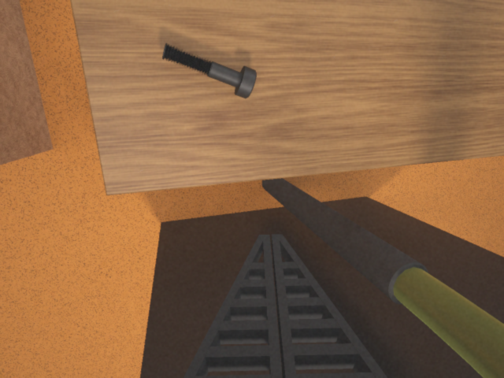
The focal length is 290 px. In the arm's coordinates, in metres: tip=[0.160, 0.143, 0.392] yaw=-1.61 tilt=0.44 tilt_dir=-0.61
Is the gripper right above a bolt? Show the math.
Bolt: pixel (215, 70)
Going straight down, the gripper lands at: (205, 151)
Offset right in the image: about 0.016 m
Offset up in the image: about 0.104 m
Image right, in the arm's axes = (cos(yaw), sin(yaw)) = (cos(-1.61), sin(-1.61)) = (-0.039, -0.999)
Image up, in the arm's axes = (-sin(yaw), cos(yaw)) = (0.999, -0.039)
Move = offset right * image right + offset up * image up = 0.016 * (-0.039, -0.999) + 0.104 * (0.999, -0.039) = (0.103, -0.020) m
Goal = tip + move = (0.160, 0.143) + (0.103, -0.020) = (0.263, 0.123) m
Length of the move = sqrt(0.103^2 + (-0.020)^2) = 0.105 m
Lined up (within 0.02 m)? 0.105 >= 0.02, so no
